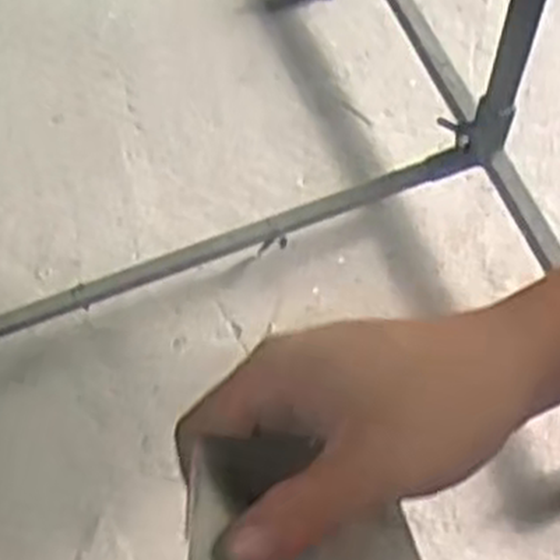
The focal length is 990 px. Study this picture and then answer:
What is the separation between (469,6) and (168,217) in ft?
2.022

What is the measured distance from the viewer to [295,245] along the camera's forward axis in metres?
1.488

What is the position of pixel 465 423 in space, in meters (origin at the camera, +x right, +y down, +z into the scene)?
(0.061, 0.047, 0.327)

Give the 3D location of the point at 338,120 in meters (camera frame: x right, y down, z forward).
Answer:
(0.091, -0.251, 1.603)

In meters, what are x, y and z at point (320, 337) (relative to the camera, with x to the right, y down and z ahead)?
(0.014, 0.020, 0.340)

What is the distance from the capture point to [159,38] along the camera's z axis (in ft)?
5.283

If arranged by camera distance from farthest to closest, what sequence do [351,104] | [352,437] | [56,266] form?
[351,104], [56,266], [352,437]

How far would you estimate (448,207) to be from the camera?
152.3cm

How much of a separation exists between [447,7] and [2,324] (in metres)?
0.890

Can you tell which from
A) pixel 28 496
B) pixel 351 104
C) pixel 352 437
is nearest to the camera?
pixel 352 437

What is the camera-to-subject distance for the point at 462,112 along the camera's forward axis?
144.4 centimetres

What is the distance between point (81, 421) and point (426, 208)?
1.967ft

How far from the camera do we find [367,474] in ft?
1.054

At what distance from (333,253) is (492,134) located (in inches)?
11.06

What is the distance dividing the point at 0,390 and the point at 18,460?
10.2 cm

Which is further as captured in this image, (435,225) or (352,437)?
(435,225)

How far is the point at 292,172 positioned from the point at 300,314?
234 mm

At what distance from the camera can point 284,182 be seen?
5.044 feet

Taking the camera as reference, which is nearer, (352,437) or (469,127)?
(352,437)

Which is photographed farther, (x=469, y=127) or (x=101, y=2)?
(x=101, y=2)

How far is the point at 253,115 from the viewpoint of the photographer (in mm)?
1577

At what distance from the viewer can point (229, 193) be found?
153.1cm

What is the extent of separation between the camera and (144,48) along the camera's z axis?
1.608m
